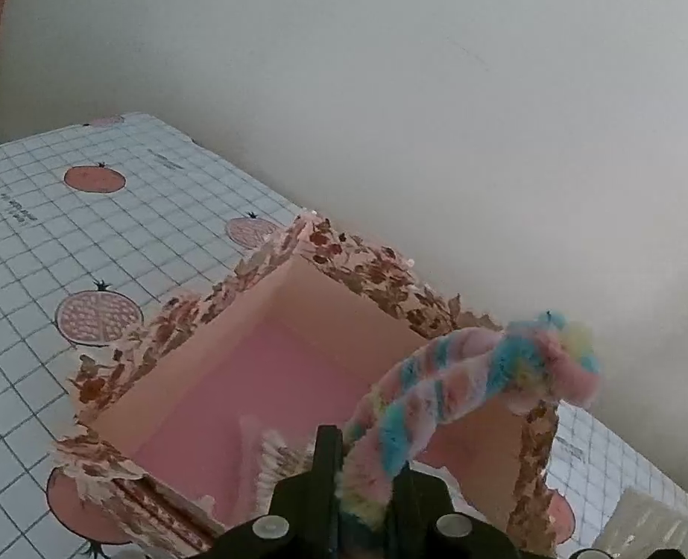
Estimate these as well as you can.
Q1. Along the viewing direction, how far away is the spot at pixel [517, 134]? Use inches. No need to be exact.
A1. 19in.

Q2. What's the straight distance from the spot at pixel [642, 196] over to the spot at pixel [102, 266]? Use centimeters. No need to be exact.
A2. approx 57cm

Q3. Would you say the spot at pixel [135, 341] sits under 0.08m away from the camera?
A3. no

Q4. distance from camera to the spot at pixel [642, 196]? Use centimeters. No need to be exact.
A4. About 44cm from the camera.

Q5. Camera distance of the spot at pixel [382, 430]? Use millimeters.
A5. Roughly 82mm.

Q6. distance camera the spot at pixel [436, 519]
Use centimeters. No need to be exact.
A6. Close to 7cm.

